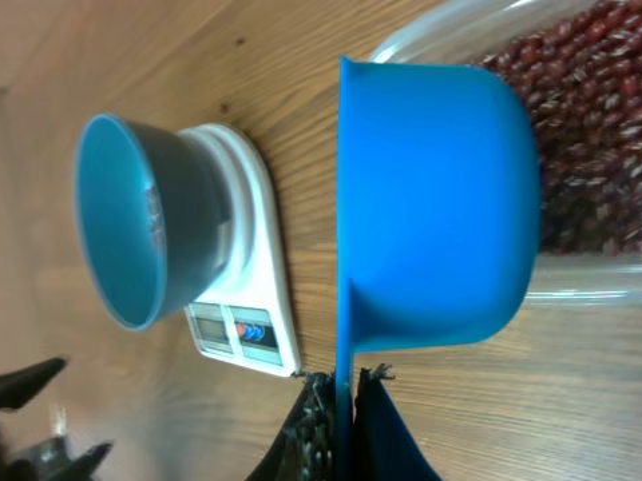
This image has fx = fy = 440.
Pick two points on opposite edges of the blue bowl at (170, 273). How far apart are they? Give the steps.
True size: about 15.2 cm
Opposite edges: (104, 114), (187, 302)
Size in the image = sqrt((187 - 104)^2 + (302 - 114)^2) = 206 px
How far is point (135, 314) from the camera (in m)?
0.36
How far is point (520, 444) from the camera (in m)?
0.25
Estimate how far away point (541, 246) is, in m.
0.18
